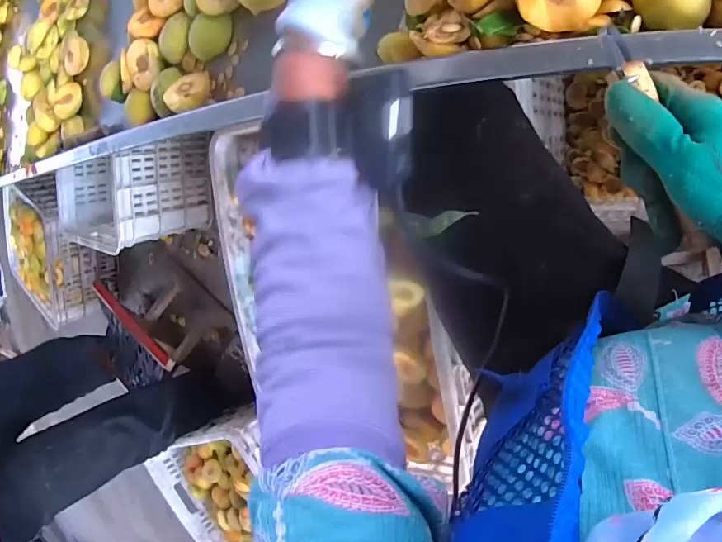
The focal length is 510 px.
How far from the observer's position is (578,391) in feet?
0.674

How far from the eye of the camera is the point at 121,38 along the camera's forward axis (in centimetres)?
62.9

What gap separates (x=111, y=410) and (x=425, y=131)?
1058 mm

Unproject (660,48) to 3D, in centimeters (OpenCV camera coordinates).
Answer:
(17.6, -13.6, 24.6)

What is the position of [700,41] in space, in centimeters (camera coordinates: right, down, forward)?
(19.8, -13.9, 23.2)

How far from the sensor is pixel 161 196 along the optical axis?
40.29 inches

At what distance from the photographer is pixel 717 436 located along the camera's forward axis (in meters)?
0.182

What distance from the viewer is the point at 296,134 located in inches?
11.61

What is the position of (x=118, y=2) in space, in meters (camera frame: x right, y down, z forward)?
(-0.410, -0.371, 0.640)

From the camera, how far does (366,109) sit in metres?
0.286

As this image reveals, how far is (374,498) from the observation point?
0.766 feet

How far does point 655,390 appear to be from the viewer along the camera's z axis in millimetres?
217

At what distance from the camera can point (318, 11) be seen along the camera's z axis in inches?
10.89
